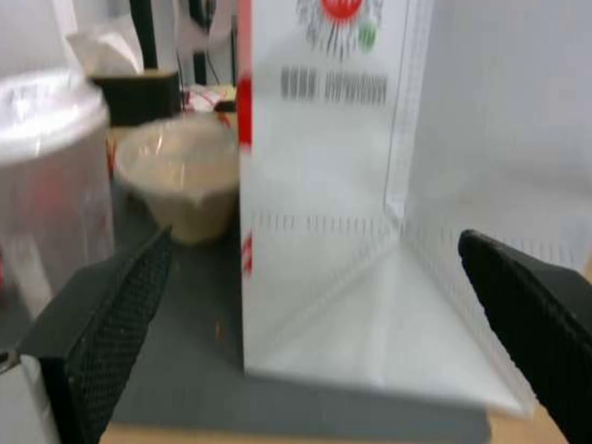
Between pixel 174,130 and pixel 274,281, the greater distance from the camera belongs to pixel 174,130.
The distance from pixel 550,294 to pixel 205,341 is 26 centimeters.
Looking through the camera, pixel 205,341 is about 29 centimeters away.
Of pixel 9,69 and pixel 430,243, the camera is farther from pixel 9,69.
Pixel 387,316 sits 23 centimeters from the camera.
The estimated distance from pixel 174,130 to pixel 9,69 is 54 centimeters.
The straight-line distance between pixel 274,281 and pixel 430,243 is 10 centimeters.
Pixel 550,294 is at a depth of 8 centimeters.
